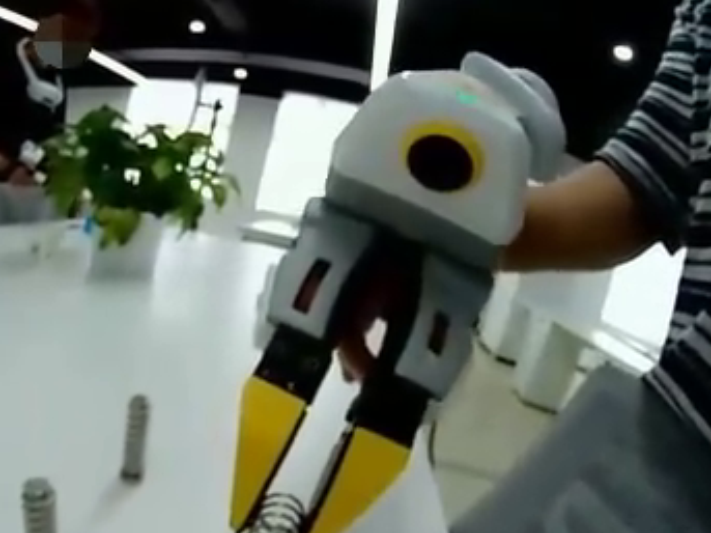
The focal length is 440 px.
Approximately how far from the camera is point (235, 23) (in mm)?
3896

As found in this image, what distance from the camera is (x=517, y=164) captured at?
0.145 meters

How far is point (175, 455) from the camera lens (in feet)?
0.876

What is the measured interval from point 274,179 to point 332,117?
3.267ft

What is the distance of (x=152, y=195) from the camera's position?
0.726 m

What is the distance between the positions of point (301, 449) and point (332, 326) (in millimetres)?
218

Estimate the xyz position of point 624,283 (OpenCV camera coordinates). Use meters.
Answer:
(2.740, 0.001, 3.843)

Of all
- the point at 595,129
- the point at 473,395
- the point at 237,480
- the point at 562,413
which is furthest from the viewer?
the point at 595,129

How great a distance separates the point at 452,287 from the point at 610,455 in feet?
0.561

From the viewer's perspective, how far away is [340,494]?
121 mm

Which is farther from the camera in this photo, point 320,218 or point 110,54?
point 110,54

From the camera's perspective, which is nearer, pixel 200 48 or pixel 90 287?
pixel 90 287

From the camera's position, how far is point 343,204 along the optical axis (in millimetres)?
181

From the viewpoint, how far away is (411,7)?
10.464 feet

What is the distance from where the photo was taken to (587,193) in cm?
32.1

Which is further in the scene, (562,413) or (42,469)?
(562,413)

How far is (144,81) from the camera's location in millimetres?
4738

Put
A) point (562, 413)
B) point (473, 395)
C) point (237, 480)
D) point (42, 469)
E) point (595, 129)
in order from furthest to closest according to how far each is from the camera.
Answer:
point (595, 129), point (473, 395), point (562, 413), point (42, 469), point (237, 480)

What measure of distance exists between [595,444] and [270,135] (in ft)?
16.335

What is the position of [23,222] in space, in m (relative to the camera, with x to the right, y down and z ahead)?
(-1.006, -0.192, 1.088)

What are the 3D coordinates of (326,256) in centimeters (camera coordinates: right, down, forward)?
(-1.1, -0.4, 16.9)

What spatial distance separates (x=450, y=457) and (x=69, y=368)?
2.204 metres
